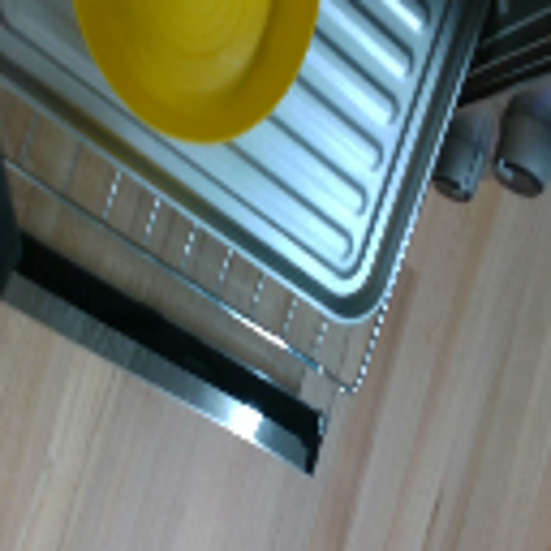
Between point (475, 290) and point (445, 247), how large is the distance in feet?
0.13

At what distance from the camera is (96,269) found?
0.34m

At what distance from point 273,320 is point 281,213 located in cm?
7.9

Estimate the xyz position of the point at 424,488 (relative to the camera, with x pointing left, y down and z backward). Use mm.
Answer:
(-119, 130, -433)

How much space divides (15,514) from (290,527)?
0.18m

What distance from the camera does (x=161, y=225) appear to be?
1.096ft

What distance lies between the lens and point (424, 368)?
43.3 cm

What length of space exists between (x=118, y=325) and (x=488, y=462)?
0.32 metres

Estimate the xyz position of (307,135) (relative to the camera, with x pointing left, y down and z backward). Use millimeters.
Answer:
(-18, -60, -307)

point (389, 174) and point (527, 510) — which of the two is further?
point (527, 510)

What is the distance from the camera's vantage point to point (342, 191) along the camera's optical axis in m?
0.32

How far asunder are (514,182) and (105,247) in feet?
0.82

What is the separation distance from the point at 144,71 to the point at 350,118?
118 mm

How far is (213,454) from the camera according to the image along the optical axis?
1.219 feet

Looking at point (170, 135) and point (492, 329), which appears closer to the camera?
point (170, 135)

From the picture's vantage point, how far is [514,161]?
303 mm

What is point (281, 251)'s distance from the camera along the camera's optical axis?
1.019ft

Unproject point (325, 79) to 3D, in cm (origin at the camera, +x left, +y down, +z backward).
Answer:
(-2.8, -8.4, -30.6)

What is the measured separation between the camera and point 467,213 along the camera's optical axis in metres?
0.44

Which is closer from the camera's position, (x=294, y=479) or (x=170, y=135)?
(x=170, y=135)

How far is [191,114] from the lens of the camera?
0.28 metres
